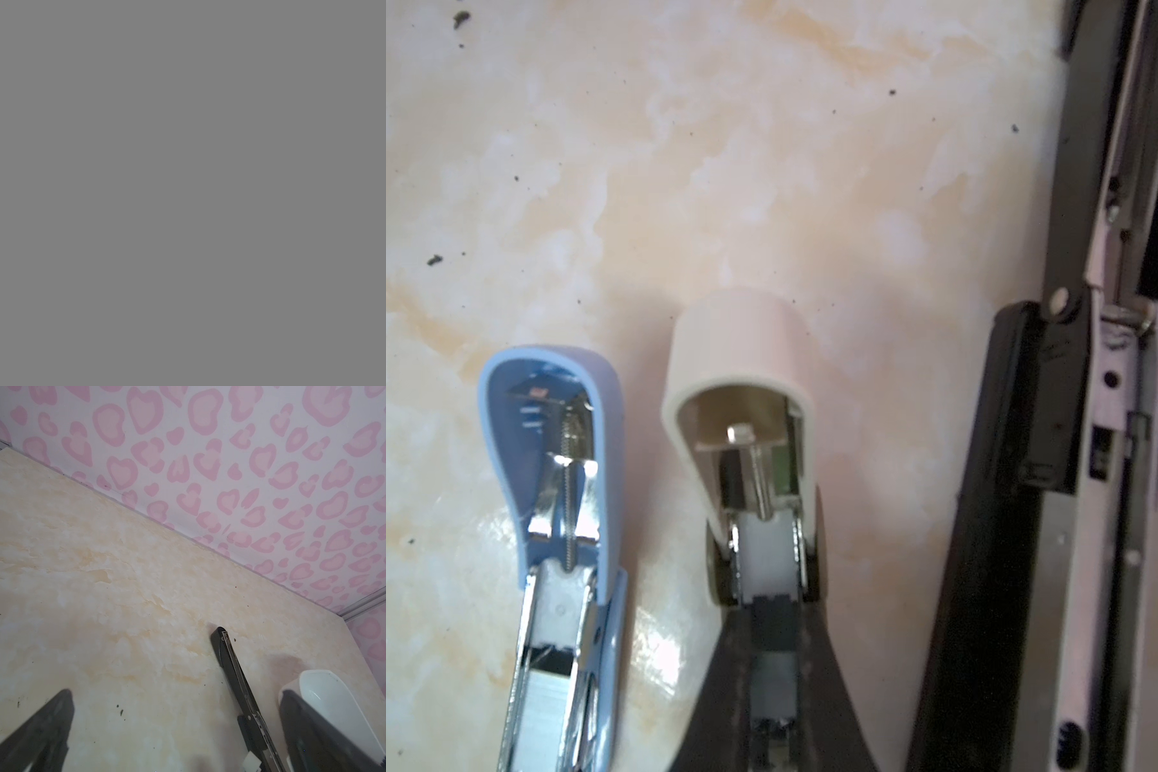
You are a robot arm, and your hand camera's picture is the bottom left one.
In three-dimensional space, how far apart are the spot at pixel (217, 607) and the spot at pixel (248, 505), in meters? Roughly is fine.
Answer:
approximately 0.27 m
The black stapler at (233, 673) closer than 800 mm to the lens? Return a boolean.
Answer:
true
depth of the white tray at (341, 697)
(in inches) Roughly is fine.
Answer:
approximately 18 in
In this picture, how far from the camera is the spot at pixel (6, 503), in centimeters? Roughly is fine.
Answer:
approximately 35 cm
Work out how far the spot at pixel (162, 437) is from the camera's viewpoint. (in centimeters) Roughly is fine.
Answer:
approximately 46 cm
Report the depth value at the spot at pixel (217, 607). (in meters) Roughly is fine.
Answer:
approximately 0.49 m
